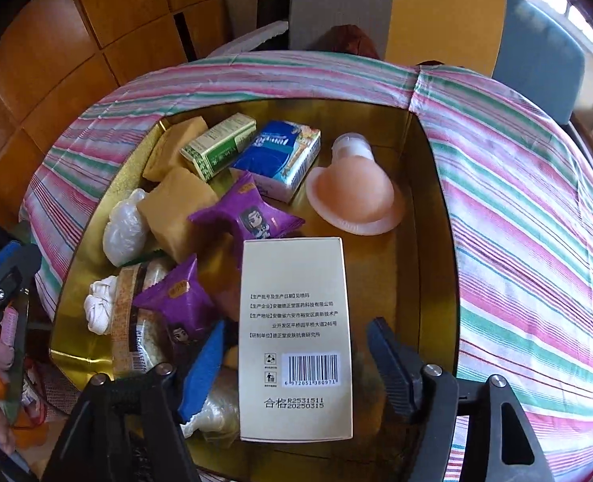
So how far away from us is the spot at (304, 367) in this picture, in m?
0.092 m
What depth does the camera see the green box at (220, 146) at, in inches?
7.8 in
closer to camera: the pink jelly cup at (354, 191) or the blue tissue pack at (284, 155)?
the pink jelly cup
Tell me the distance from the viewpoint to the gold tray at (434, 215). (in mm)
142 mm
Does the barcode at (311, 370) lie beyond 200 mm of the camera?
no
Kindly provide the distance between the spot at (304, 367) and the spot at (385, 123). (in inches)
8.3 in
